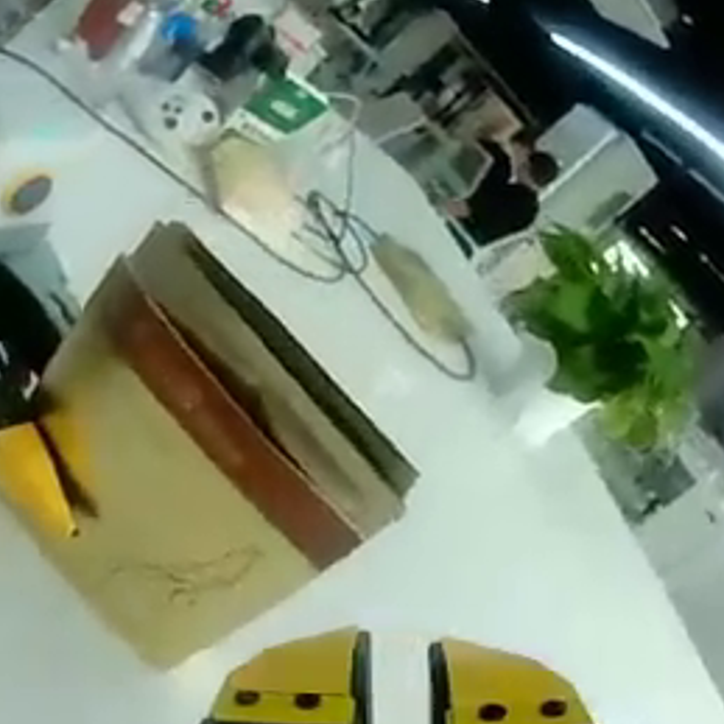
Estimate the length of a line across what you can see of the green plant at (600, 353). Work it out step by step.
True size ≈ 20.1 cm
Endpoints: (577, 397), (642, 277)
Size in the image = √((642 - 577)² + (397 - 277)²) = 136 px
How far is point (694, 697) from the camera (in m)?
0.744
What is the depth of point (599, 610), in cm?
70.5
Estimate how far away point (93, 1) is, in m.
0.557
